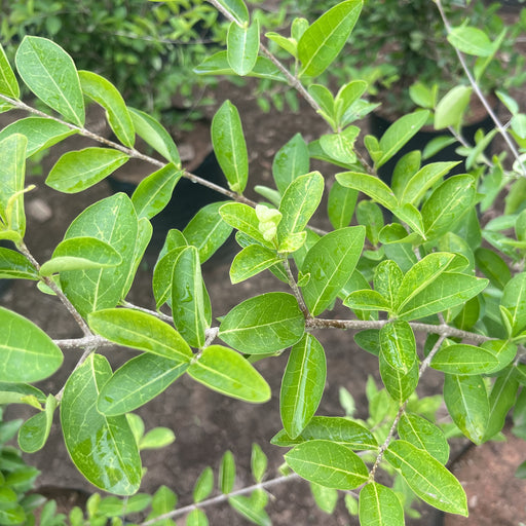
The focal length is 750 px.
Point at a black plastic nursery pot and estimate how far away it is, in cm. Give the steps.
Position in the image: (423, 141)
Endpoints: (373, 135), (490, 144)
Apparent size = √((490 - 373)² + (144 - 135)²) = 117 px
True size ≈ 27.0 cm
Depth = focal length · true size / apparent size = 750 · 27.0 / 117 = 173.1 cm
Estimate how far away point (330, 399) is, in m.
1.571
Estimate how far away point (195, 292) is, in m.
0.685
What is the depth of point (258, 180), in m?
1.894
